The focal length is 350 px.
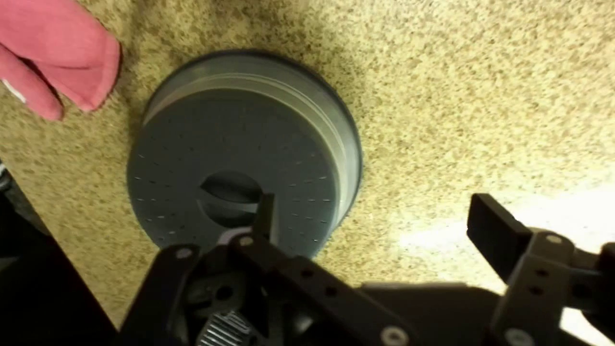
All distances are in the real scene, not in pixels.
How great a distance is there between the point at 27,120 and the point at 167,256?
42.9 centimetres

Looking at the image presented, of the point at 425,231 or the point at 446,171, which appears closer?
the point at 446,171

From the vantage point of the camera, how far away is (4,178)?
2.072 ft

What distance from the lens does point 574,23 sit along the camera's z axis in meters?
0.334

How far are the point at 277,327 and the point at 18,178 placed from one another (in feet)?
1.639

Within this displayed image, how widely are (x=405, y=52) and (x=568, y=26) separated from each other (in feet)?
0.501

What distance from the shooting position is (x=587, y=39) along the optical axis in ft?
1.113

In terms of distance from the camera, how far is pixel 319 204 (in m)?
0.339

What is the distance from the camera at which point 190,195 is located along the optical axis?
0.344m

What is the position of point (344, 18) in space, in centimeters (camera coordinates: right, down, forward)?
(3.4, -15.2, 34.5)

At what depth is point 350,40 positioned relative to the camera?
353 mm

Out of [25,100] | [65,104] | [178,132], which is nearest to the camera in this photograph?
[178,132]

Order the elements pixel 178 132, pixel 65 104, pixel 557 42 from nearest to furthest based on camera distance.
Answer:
pixel 178 132, pixel 557 42, pixel 65 104

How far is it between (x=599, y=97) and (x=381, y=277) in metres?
0.318

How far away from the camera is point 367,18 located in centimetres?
34.4

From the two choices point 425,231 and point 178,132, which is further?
point 425,231

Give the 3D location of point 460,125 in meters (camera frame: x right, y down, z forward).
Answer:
(0.163, -0.053, 0.382)

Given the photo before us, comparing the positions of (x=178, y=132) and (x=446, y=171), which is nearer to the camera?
(x=178, y=132)

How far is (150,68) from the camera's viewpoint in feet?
1.239

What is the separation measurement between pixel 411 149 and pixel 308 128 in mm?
142

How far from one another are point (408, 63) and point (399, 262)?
0.830ft

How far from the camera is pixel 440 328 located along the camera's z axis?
0.082m

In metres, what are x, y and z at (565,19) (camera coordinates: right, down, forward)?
(0.242, -0.146, 0.333)
